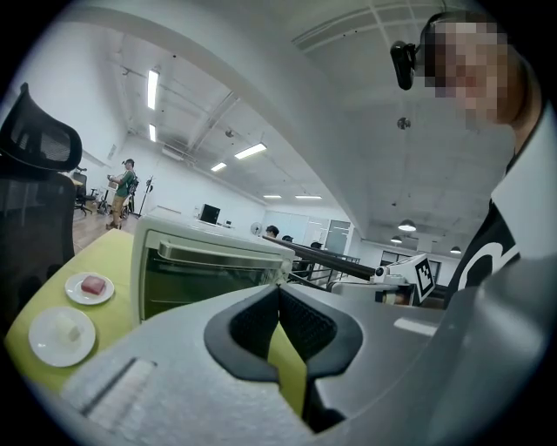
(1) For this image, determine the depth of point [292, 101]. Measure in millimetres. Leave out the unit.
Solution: 1082
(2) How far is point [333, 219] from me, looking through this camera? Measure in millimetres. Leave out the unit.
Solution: 5383
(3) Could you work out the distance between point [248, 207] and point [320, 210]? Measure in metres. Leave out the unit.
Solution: 3.219
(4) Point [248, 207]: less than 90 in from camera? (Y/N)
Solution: N
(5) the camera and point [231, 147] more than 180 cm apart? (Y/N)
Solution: Y
